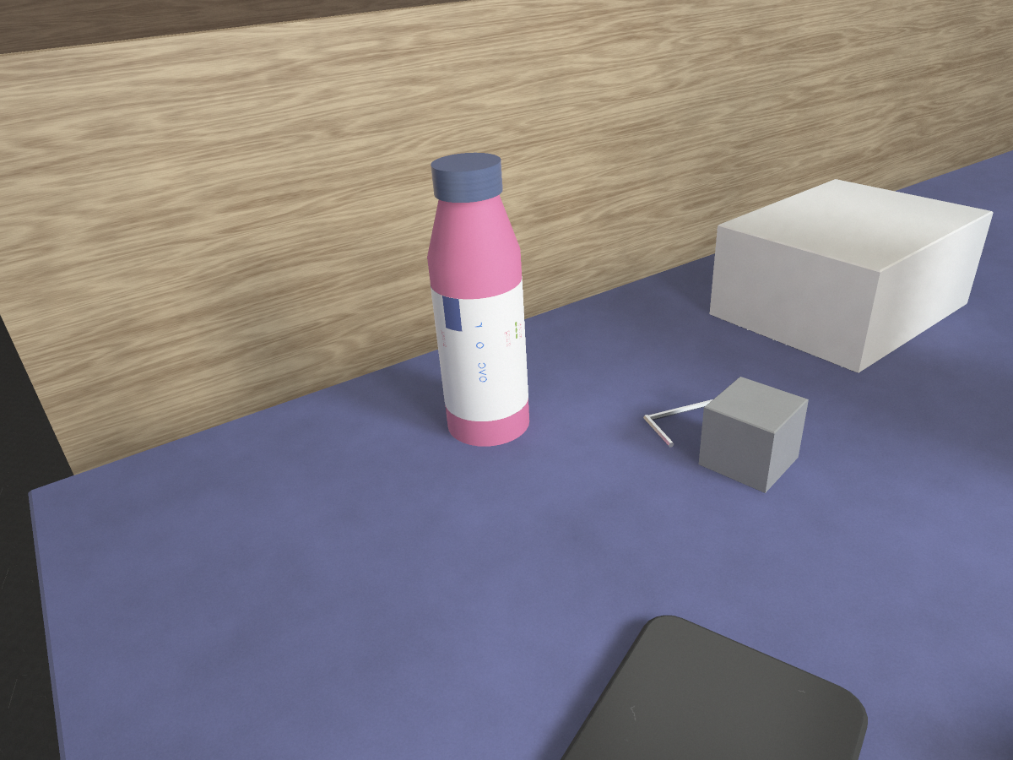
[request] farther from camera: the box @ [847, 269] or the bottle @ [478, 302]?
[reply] Of the pair the box @ [847, 269] and the bottle @ [478, 302], the one farther out is the box.
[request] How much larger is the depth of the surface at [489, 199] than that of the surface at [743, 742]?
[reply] The front-to-back separation from the surface at [743, 742] back to the surface at [489, 199] is 0.096 m.
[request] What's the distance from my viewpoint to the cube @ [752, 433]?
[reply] Seen from the camera, the cube @ [752, 433] lies at a depth of 0.315 m.
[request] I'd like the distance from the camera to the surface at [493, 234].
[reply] The surface at [493, 234] sits 0.317 m from the camera.
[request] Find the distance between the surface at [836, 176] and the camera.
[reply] The surface at [836, 176] sits 1.133 m from the camera.
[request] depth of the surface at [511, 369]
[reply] The distance between the lens and the surface at [511, 369] is 0.349 m.
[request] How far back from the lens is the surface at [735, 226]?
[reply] The scene depth at the surface at [735, 226] is 0.436 m.
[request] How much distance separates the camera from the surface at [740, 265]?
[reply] From the look of it, the surface at [740, 265] is 0.439 m from the camera.
